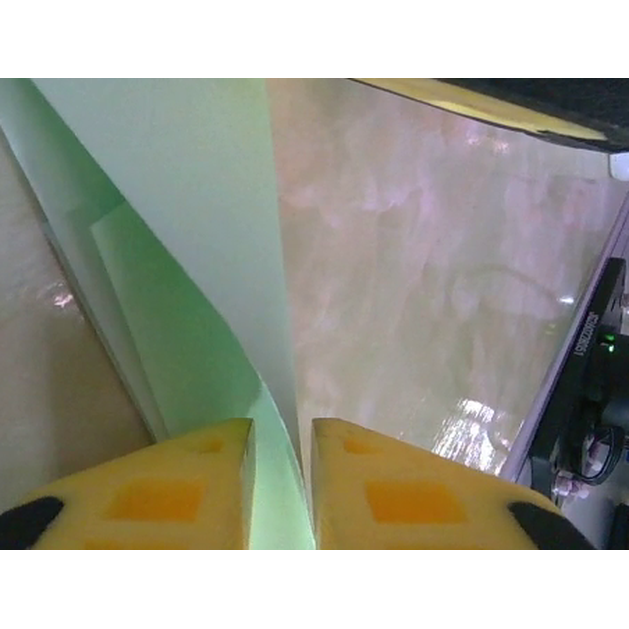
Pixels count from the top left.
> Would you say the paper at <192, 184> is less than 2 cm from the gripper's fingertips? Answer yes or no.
no
